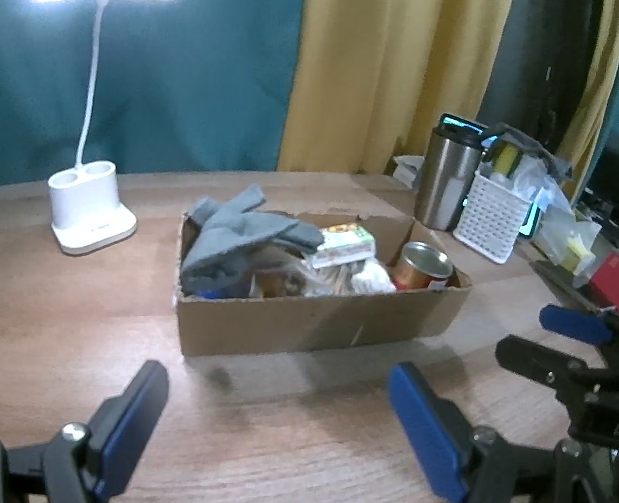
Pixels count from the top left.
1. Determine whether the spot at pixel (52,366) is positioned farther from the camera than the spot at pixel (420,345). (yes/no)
no
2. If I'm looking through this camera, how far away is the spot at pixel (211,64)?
I'd estimate 44.0 centimetres.
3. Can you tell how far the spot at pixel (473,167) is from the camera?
Roughly 45.4 centimetres.
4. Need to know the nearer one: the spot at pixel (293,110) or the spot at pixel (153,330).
the spot at pixel (153,330)
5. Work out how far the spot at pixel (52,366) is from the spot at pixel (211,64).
Somewhere around 45.7 centimetres.
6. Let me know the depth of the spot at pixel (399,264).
30.7 centimetres from the camera.
